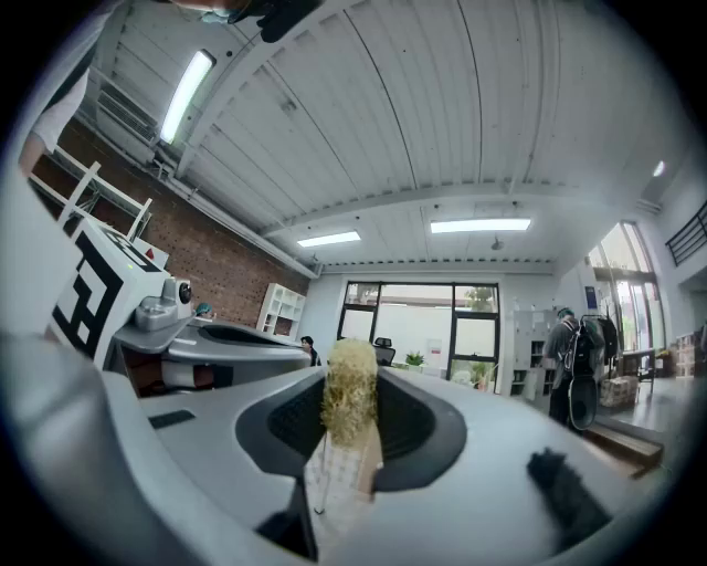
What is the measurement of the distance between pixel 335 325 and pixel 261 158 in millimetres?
3512

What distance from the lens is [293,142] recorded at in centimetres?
141.5

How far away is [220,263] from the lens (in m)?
2.565

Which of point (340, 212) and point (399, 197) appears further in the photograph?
point (340, 212)

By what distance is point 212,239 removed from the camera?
94.45 inches

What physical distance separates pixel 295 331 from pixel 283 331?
1.050 ft

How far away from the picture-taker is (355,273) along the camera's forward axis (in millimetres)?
4208

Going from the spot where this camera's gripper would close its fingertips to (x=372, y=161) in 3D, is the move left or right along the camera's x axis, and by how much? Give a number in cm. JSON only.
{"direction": "right", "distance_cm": 18.0}

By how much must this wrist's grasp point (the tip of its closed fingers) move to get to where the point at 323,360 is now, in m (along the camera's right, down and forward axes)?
(-0.795, 1.731, 3.599)

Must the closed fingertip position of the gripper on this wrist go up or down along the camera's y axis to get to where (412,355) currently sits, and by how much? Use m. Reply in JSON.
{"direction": "down", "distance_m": 0.441}

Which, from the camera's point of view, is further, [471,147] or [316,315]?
[316,315]

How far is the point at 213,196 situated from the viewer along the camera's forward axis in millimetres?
2255

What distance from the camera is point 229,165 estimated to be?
1.685m

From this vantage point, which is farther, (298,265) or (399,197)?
(298,265)

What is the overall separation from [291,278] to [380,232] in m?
2.586

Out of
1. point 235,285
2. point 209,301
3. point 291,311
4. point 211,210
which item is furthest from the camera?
point 291,311

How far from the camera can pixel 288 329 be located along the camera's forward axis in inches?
155.16

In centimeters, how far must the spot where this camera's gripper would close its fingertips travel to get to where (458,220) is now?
208.2

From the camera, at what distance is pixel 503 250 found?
2401 millimetres

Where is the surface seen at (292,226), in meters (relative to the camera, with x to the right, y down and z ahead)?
(-1.109, -1.018, 2.655)

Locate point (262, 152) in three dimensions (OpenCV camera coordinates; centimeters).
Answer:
(-114.1, -161.1, 152.9)

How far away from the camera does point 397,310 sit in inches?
146.23

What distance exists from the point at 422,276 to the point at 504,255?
5.569 feet

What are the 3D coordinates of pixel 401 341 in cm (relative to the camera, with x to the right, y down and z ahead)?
(96.0, 119.7, 343.2)

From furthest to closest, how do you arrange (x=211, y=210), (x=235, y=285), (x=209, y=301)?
(x=235, y=285) → (x=209, y=301) → (x=211, y=210)

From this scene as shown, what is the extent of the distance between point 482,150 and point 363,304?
3604mm

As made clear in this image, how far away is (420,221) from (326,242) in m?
1.511
